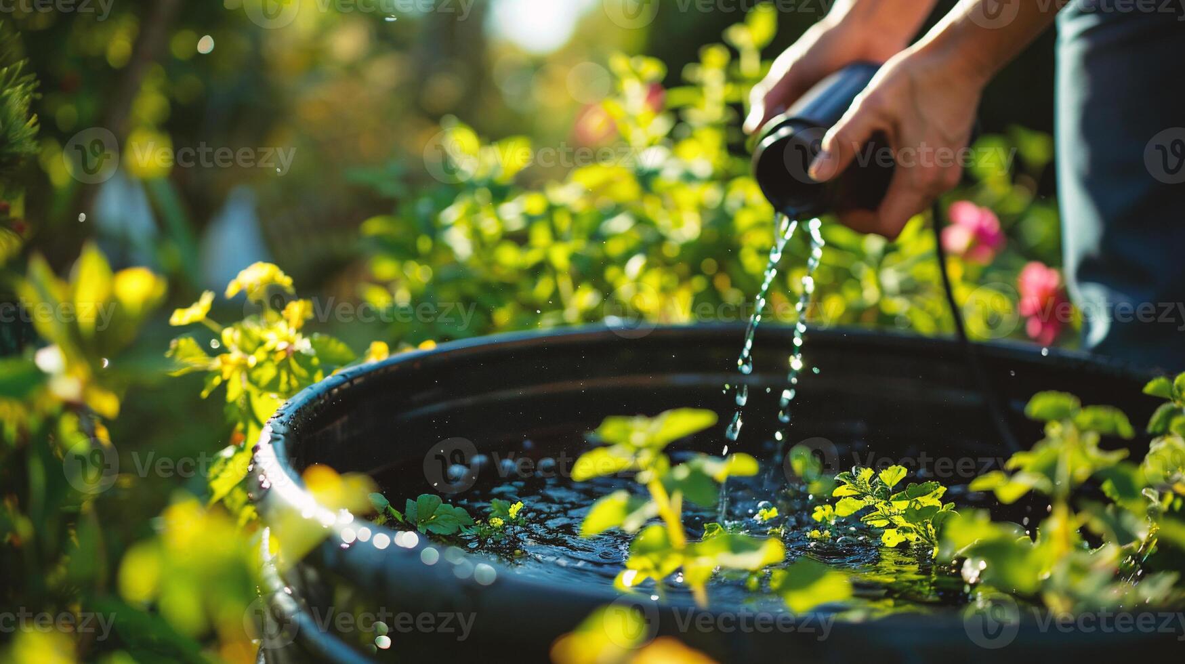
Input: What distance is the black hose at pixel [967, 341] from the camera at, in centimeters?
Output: 89.8 centimeters
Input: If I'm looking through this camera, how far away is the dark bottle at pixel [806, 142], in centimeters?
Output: 90.8 centimeters
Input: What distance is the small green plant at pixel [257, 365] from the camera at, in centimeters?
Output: 85.6 centimeters
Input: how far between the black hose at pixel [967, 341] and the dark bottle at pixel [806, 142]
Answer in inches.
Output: 6.7 inches
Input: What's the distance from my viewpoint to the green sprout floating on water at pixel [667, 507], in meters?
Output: 0.585 meters
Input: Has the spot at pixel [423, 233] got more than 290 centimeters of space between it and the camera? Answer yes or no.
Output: no
